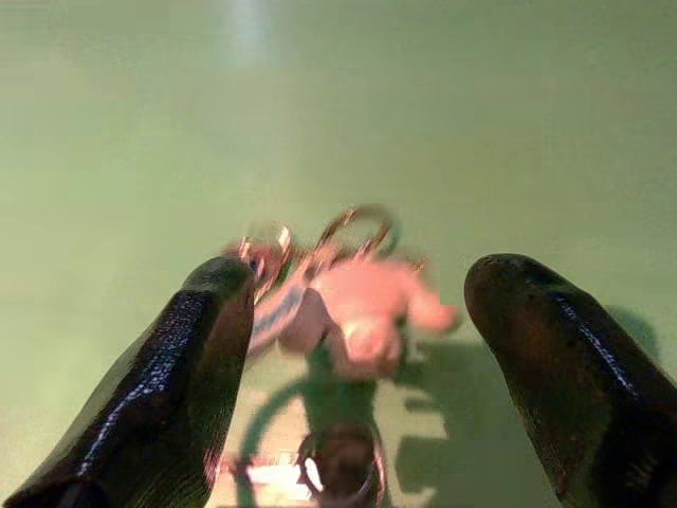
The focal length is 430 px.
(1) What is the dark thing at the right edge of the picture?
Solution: A gripper finger
(2) Give me the range from the camera to the point at (254, 204). Give it in cm.
Solution: Depth: 17.4 centimeters.
(3) Camera-to-point at (584, 436) range (cm)?
Solution: Depth: 6.6 centimeters.
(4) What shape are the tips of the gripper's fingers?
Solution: They are rounded, like blunt fingertips.
(5) Measure the point at (95, 407) to the point seen at (349, 302), straight line. Give it in cm.
Solution: It comes to 9.5 centimeters.
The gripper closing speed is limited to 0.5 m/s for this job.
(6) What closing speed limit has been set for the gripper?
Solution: 0.5 m/s
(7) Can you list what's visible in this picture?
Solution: Two dark gripper fingers, a blurry pink figure-like object, and some shiny metal rings on a green surface.
(8) How far back from the lens is the point seen at (349, 302) (cm)?
Solution: It's roughly 14.7 centimeters from the lens.
